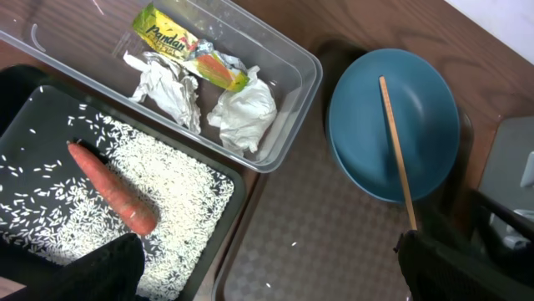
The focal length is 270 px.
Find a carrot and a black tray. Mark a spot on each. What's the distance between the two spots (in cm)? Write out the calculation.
Carrot: at (138, 216), depth: about 29.3 cm
Black tray: at (25, 267), depth: about 27.6 cm
Gap in the image plane: about 11.9 cm
Depth gap = 29.3 - 27.6 = 1.7 cm
Total distance = sqrt(gap in the image plane^2 + depth gap^2) = sqrt(11.9^2 + 1.7^2) = 12.0 cm
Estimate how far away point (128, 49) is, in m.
0.323
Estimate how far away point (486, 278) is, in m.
0.063
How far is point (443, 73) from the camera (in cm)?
44.4
